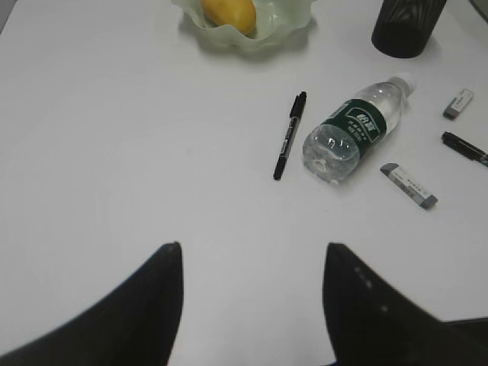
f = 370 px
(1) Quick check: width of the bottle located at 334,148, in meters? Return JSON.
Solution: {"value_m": 0.054}
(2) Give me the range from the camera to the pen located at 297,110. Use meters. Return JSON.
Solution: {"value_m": 0.463}
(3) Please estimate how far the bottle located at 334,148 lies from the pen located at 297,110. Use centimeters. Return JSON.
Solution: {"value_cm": 9.9}
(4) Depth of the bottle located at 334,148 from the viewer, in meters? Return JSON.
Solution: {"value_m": 0.383}
